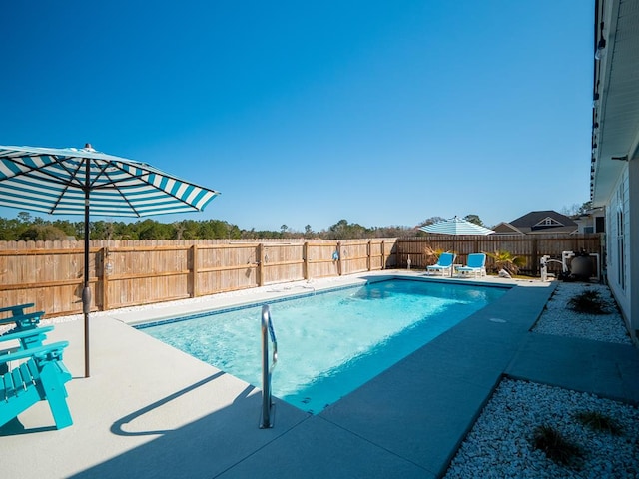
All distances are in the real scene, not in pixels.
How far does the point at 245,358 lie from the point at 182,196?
2.82m

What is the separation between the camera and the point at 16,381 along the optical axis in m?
2.37

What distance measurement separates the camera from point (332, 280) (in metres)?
11.9

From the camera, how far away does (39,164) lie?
10.6 feet

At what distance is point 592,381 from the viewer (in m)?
3.10

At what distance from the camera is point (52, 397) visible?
7.70 feet

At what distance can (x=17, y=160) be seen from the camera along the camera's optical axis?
116 inches

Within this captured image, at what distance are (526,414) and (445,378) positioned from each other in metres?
0.76

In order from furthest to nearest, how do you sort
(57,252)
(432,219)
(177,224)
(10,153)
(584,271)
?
1. (432,219)
2. (177,224)
3. (584,271)
4. (57,252)
5. (10,153)

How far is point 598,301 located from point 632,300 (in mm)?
2864

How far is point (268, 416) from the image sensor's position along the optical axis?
2.38 m

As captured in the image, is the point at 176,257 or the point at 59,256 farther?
the point at 176,257

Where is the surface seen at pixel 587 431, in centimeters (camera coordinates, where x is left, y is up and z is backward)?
(-202, -144, -232)

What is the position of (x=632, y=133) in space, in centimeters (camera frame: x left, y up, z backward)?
(-391, 133, -385)

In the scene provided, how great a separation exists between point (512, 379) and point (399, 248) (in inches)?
529

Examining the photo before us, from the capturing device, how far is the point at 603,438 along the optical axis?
223 centimetres

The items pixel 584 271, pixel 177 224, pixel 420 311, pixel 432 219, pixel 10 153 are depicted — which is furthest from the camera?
pixel 432 219

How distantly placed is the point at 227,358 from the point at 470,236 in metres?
12.7

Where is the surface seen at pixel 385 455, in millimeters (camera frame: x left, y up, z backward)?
(-436, -1418, -2025)

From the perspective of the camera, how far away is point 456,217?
44.2 ft

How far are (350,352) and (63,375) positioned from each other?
400 centimetres

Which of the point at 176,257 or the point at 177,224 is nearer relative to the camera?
the point at 176,257

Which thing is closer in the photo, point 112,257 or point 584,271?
point 112,257
